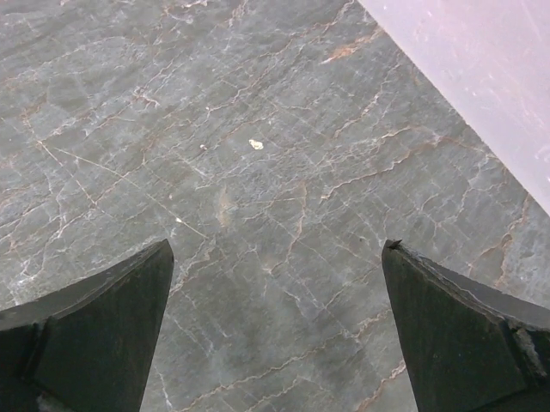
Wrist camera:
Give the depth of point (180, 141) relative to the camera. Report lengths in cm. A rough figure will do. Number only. 24
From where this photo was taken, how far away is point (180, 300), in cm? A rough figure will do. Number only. 20
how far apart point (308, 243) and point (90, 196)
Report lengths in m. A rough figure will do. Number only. 0.13
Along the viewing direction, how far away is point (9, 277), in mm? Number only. 195
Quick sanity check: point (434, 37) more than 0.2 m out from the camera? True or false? true
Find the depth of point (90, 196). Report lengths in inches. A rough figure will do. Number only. 9
